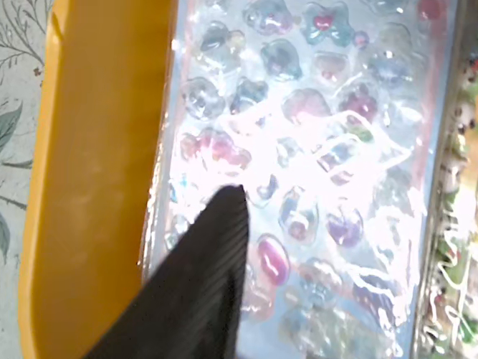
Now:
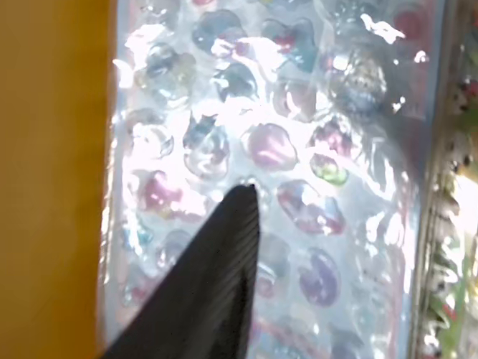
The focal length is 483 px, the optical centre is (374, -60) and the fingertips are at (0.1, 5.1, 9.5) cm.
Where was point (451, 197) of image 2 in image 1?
[458, 155]
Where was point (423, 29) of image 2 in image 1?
[441, 12]
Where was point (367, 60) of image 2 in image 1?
[393, 36]
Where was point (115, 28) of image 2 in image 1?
[176, 8]
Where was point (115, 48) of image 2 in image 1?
[175, 25]
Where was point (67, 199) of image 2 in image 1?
[121, 158]
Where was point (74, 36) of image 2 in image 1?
[141, 14]
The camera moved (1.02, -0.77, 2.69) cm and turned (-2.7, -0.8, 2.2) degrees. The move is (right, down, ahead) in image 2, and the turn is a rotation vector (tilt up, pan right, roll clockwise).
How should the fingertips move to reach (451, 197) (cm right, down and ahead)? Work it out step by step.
In image 1: (458, 155)
Lens distortion: small
With the camera's turn undone = (458, 155) rotated by (2.7, 0.8, -2.2) degrees = (471, 125)
Disparity in y = 125 - 197 = -72 px
Pixels from centre = 125 - (-60) = 185 px
Depth = (focal length * move down - pixels from centre * move ahead) / disparity = (483 * (-0.77) - 185 * 2.69) / (-72) = (-371.91 - 497.65) / (-72) = -869.56 / (-72) = 12.1 cm
Right of the camera ≈ 1.9 cm
Down from the camera ≈ 6.0 cm
From the fingertips = (right, down, depth) - fingertips = (1.9, 6.0, 12.1) - (0.1, 5.1, 9.5) = (1.8, 0.9, 2.6) cm
Is that point where the fingertips would close? no
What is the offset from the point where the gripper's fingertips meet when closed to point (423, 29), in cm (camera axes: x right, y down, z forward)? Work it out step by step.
In image 1: (441, 12)
Lens distortion: small
With the camera's turn undone = (441, 12) rotated by (2.7, 0.8, -2.2) degrees = (450, -14)
Disparity in y = -14 - 29 = -43 px
Pixels from centre = -14 - (-60) = 46 px
Depth = (focal length * move down - pixels from centre * move ahead) / disparity = (483 * (-0.77) - 46 * 2.69) / (-43) = (-371.91 - 123.74) / (-43) = -495.65 / (-43) = 11.5 cm
Right of the camera = (x - centre x) * depth / focal length = (423 - 374) * 11.5 / 483 = 1.2 cm
Down from the camera = (y - centre y) * depth / focal length = (29 - (-60)) * 11.5 / 483 = 2.1 cm
From the fingertips = (right, down, depth) - fingertips = (1.2, 2.1, 11.5) - (0.1, 5.1, 9.5) = (1.1, -3.0, 2.0) cm
Is that point where the fingertips would close? no
